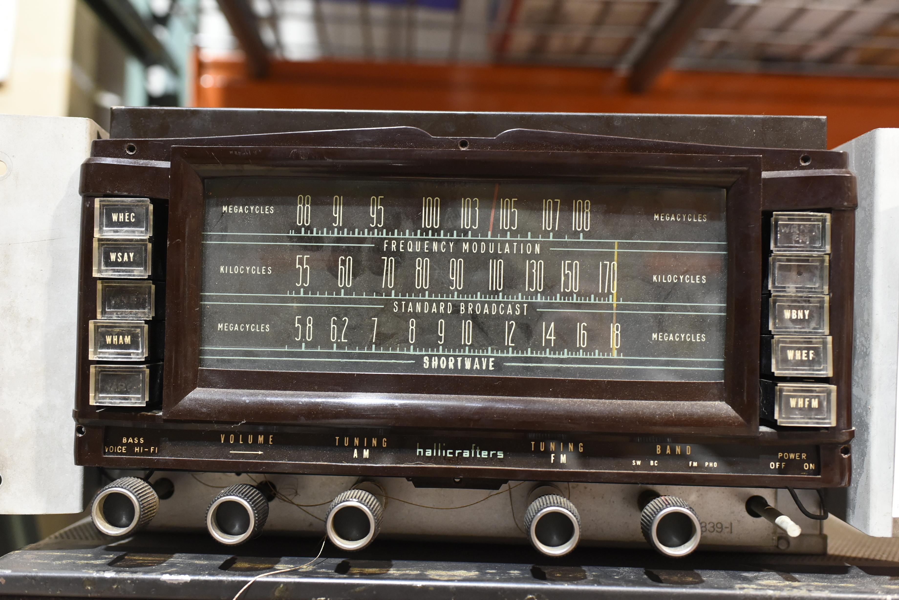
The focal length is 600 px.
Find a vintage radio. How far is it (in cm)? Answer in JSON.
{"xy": [463, 331], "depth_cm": 29.7}
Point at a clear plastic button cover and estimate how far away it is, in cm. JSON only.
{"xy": [806, 405], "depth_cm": 28.0}
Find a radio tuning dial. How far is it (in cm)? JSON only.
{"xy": [237, 514], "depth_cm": 28.4}
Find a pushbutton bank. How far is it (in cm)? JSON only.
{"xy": [799, 320], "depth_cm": 28.4}
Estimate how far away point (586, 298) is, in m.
0.295
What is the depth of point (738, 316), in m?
0.285
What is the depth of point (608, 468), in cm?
28.6
